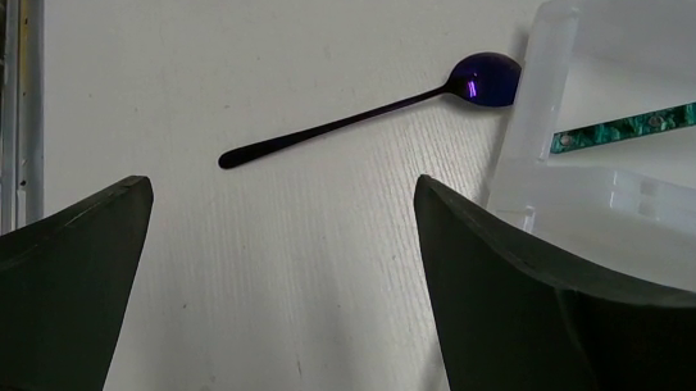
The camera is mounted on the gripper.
how much left or right till im lined up with the dark purple spoon at [483, 81]
Use cm.
12.0 centimetres right.
Relative to my gripper, is the green-handled utensil at [636, 126] on the left or the right?
Right.
How far ahead of the fingertips is the dark purple spoon at [483, 81], measured along the gripper's pointing direction? Use cm.
14.5 centimetres.
What is the projected distance from the fingertips to the green-handled utensil at [636, 126] along the approach direction? Use cm.
10.1 centimetres.
